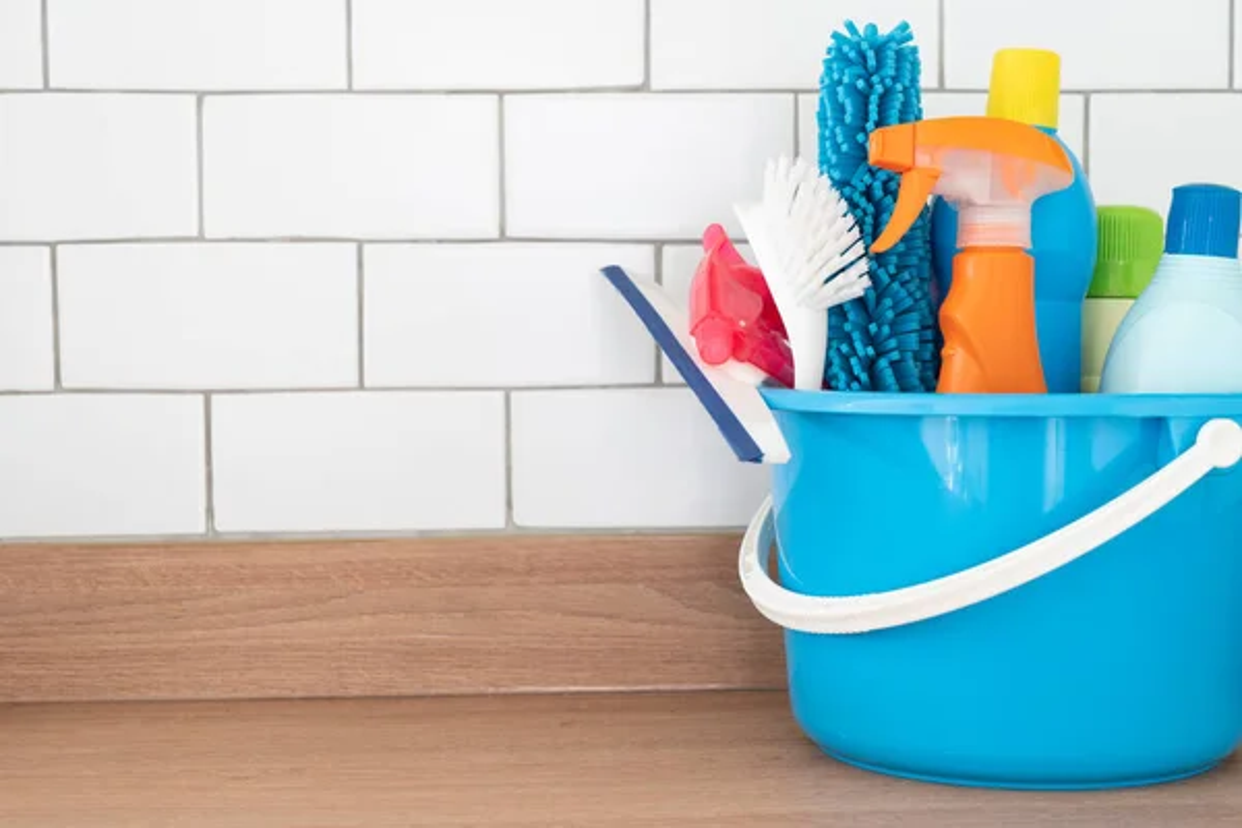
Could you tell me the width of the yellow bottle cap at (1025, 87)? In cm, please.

4

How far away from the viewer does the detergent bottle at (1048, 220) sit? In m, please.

1.24

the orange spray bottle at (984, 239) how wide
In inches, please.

4

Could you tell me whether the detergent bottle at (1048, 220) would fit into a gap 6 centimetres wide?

nope

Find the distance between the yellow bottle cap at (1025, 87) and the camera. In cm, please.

125

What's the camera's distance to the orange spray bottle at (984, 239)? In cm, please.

119

